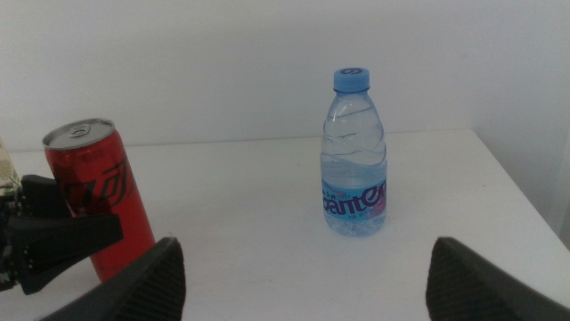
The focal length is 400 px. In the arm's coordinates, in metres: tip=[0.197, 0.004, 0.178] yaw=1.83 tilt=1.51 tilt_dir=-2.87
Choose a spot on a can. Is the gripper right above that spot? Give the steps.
Can: pixel (89, 201)
Where the gripper would land: below the image
Gap right in the image: about -0.155 m
Gap up in the image: about 0.158 m
Image right, in the arm's axes = (cos(yaw), sin(yaw)) = (cos(1.83), sin(1.83)) = (-0.256, 0.967)
Image up, in the arm's axes = (-sin(yaw), cos(yaw)) = (-0.967, -0.256)
Move = gap right * image right + gap up * image up = -0.155 * (-0.256, 0.967) + 0.158 * (-0.967, -0.256) = (-0.113, -0.190) m
Goal = tip + move = (0.197, 0.004) + (-0.113, -0.190) = (0.084, -0.186) m
Distance to move = sqrt((-0.113)^2 + (-0.190)^2) = 0.221 m
Lined up (within 0.02 m)? 0.221 >= 0.02, so no
